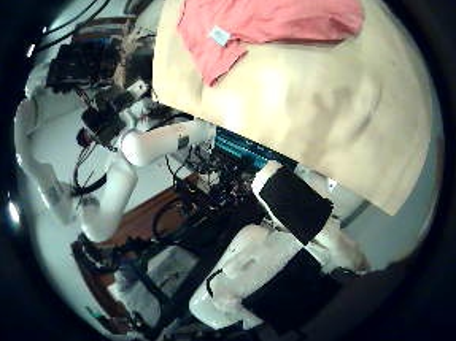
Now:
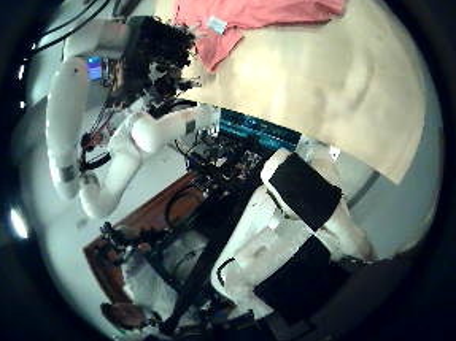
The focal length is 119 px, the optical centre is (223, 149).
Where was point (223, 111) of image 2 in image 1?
[218, 129]
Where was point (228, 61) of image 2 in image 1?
[227, 76]
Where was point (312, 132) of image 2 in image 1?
[309, 162]
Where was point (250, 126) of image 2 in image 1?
[246, 146]
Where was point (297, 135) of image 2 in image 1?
[294, 163]
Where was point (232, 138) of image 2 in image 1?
[227, 157]
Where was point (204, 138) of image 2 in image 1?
[197, 153]
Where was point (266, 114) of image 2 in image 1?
[262, 138]
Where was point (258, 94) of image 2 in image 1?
[256, 115]
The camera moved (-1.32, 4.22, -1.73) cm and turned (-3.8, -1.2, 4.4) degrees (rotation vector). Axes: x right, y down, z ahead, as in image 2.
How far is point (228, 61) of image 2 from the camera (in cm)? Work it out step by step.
Same point in image 1: (227, 76)
Lens distortion: too large to triangulate
Depth ≈ 33.0 cm
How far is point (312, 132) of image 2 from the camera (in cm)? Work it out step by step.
Same point in image 1: (309, 162)
Lens distortion: too large to triangulate
Depth ≈ 28.4 cm
